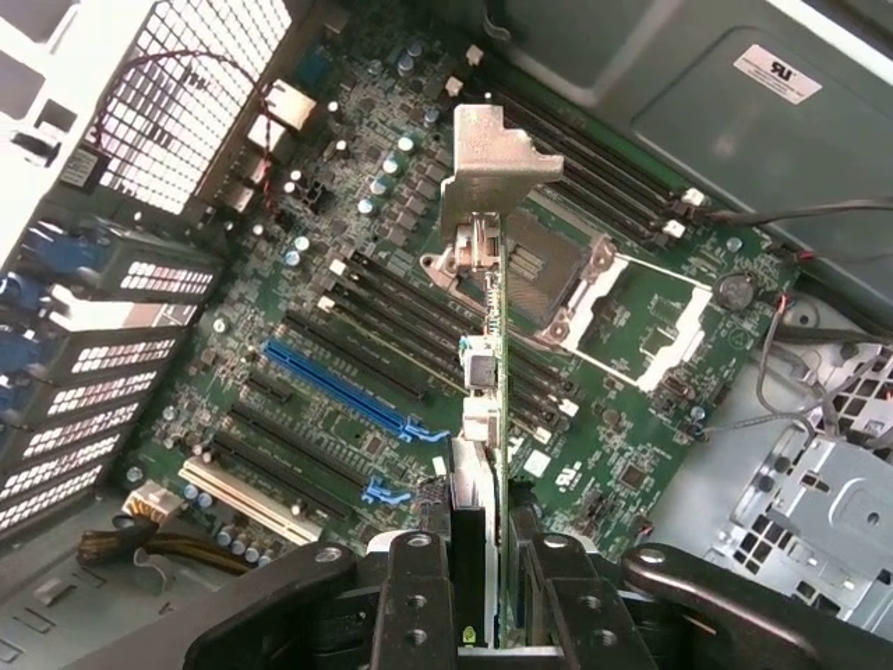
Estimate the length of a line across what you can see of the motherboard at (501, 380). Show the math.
True size: about 29.7 cm
Endpoints: (224, 221), (672, 478)
Apparent size = sqrt((672 - 224)^2 + (478 - 221)^2) = 516 px
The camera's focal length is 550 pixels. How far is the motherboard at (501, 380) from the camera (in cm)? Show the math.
Distance from the camera = focal length * true size / apparent size = 550 * 29.7 / 516 = 31.7 cm
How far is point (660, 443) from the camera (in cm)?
32.5
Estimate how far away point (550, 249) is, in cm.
31.4
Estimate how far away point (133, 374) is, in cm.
27.5
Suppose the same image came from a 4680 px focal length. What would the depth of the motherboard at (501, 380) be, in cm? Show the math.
Distance from the camera = focal length * true size / apparent size = 4680 * 29.7 / 516 = 269.4 cm
